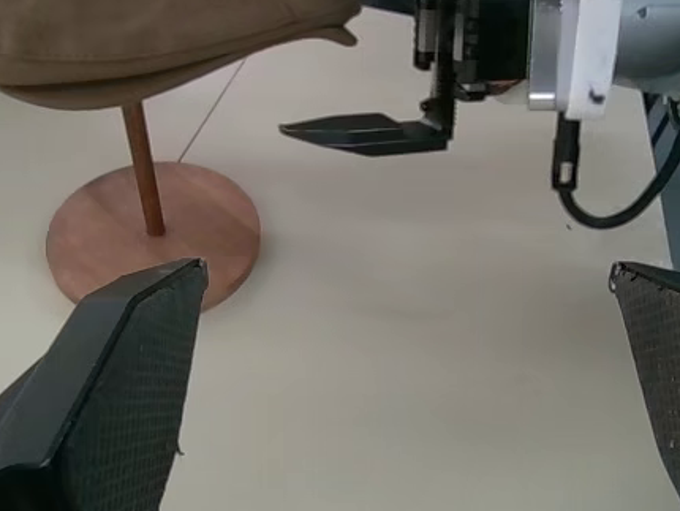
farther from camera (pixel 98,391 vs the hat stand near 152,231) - the hat stand near 152,231
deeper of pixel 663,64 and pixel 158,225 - pixel 158,225
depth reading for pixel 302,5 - 27.0 cm
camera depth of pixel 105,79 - 27.2 cm
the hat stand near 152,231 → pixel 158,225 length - 0.7 cm
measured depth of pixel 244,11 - 26.6 cm
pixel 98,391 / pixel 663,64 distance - 29.8 cm
